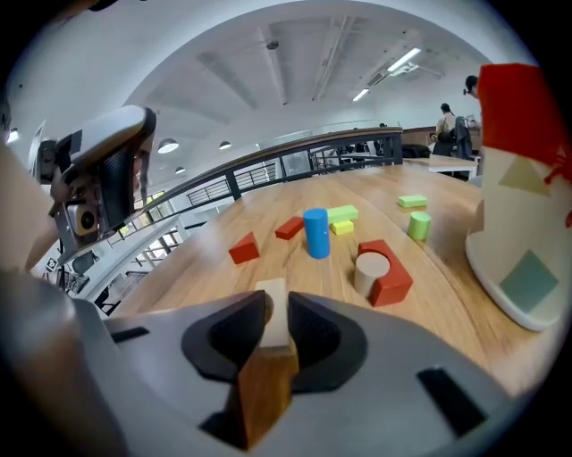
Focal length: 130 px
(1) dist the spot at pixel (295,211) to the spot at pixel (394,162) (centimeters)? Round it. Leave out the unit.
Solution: 98
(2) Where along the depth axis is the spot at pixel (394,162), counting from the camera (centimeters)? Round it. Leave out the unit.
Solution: 73
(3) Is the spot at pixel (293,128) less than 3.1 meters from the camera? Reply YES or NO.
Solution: NO
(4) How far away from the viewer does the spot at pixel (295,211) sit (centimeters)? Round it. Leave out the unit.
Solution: 34
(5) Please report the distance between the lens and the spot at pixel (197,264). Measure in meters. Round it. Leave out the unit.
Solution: 0.23
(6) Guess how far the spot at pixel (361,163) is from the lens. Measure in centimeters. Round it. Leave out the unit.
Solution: 79
